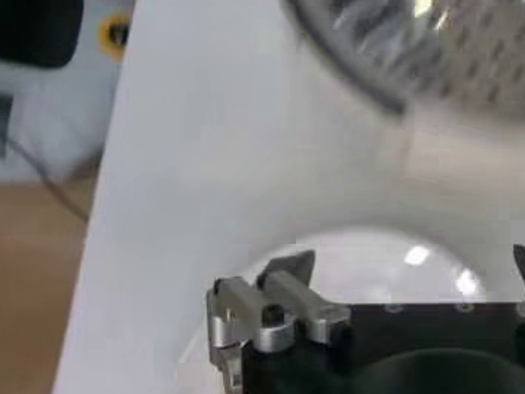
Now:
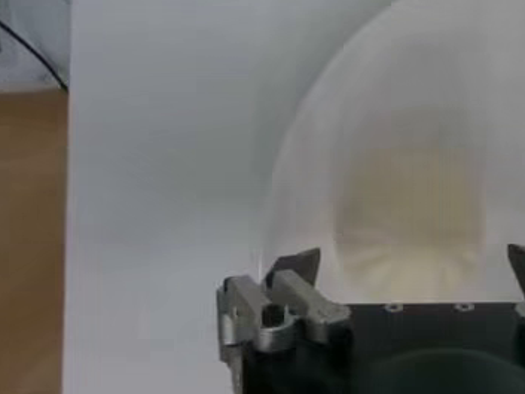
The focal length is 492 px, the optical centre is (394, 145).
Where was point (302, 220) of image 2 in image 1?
[202, 377]
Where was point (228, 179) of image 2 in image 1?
[162, 345]
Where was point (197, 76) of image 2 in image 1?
[153, 282]
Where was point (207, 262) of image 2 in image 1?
out of view
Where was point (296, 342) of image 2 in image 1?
on the gripper
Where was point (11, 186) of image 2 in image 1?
out of view
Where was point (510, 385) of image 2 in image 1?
on the gripper
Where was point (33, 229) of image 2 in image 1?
out of view
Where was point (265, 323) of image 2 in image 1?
on the gripper
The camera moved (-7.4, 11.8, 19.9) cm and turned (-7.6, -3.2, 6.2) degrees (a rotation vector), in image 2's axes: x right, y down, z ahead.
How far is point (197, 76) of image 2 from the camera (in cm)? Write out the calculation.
In image 1: (153, 282)
Lens distortion: small
Without the rotation = (153, 282) rotated by (7.6, 3.2, -6.2) degrees = (205, 234)
Disparity in y = 234 − 76 = 158 px
Pixels from centre = 234 − 145 = 89 px
Depth = (focal length × move down − pixels from centre × move ahead) / disparity = (492 × 11.8 − 89 × 19.9) / 158 = (5805.6 − 1771.1) / 158 = 4034.5 / 158 = 25.5 cm
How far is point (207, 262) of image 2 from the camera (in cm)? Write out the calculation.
In image 1: out of view, so can't triangulate
Depth by eye ≈ 25.6 cm
